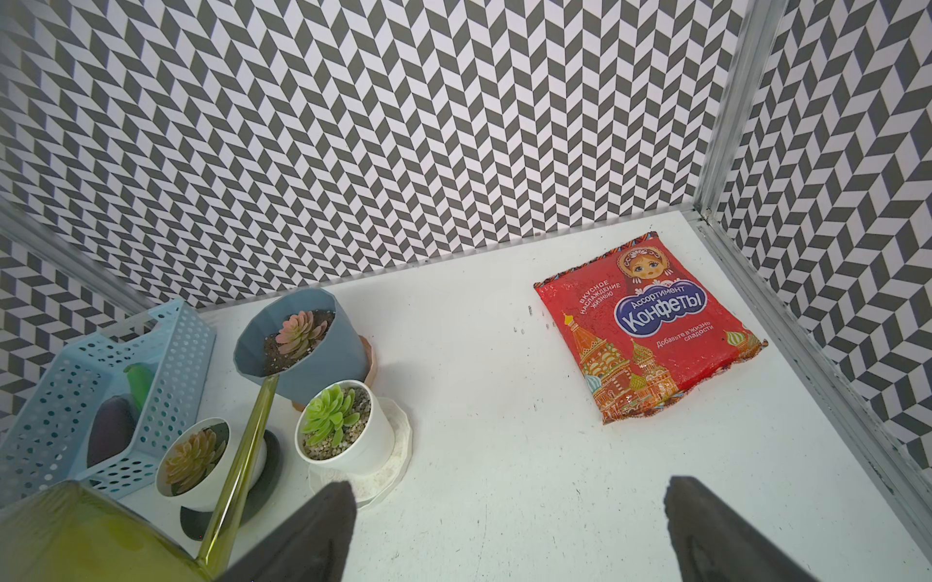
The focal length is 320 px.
Prompt: Determine how far the end effector tips are from the green succulent @ (325, 413).
Response: Straight-line range from the fingertips to the green succulent @ (325, 413): 333 millimetres.

Prompt: How far must the arm move sideways so the gripper is aligned with the blue pot @ (338, 360)?
Response: The side offset from the fingertips to the blue pot @ (338, 360) works out to 211 millimetres left.

Prompt: am i left of the red candy bag @ (648, 332)
Response: Yes

Prompt: From the tips of the fingers, how far forward along the approach axis is the brownish succulent @ (299, 336)?
Response: In the gripper's forward direction, the gap from the tips to the brownish succulent @ (299, 336) measures 308 millimetres.

Prompt: Exercise: find the lateral displacement from the fingertips to the brownish succulent @ (299, 336).
Response: The arm's lateral step to align the jaws with the brownish succulent @ (299, 336) is 262 millimetres left.

